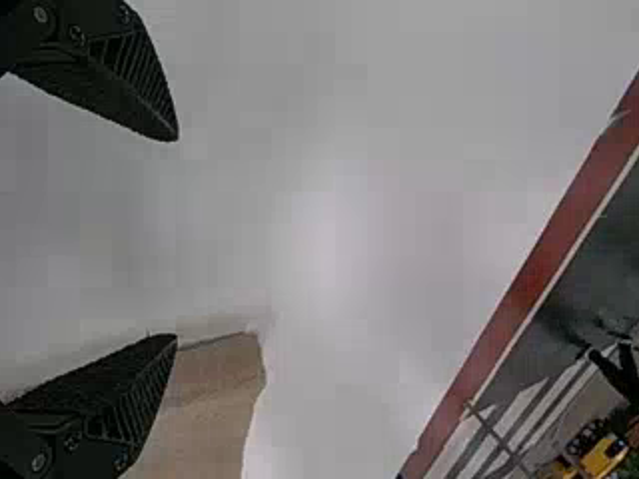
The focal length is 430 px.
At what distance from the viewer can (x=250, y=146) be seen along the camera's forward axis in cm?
26.2

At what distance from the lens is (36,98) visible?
197 millimetres

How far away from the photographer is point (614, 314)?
447.4 centimetres

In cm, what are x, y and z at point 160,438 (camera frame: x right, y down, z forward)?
(-12.0, 15.1, 33.4)

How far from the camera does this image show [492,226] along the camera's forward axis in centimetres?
45.8

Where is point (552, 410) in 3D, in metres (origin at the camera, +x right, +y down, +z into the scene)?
(3.012, 2.213, 5.407)

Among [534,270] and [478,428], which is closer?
[534,270]

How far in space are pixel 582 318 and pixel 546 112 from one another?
169.77 inches

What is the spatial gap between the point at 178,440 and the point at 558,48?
44.5 cm

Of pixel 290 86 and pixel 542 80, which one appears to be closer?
pixel 290 86

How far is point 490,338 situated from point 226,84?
11.178ft

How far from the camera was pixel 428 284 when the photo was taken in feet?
1.50

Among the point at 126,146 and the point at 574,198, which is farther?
the point at 574,198

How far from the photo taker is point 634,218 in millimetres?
3226

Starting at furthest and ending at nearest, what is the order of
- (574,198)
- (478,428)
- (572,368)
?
(572,368) → (478,428) → (574,198)

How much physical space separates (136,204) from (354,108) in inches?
5.76

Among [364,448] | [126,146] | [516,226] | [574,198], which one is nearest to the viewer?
[126,146]

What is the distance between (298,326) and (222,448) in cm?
12.5

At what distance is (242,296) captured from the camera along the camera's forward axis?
329 mm

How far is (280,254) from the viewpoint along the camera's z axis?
32.4cm

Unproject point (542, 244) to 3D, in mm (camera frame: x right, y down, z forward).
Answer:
(1537, 34, 2892)

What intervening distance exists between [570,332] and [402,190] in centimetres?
441.0

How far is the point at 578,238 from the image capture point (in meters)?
2.76
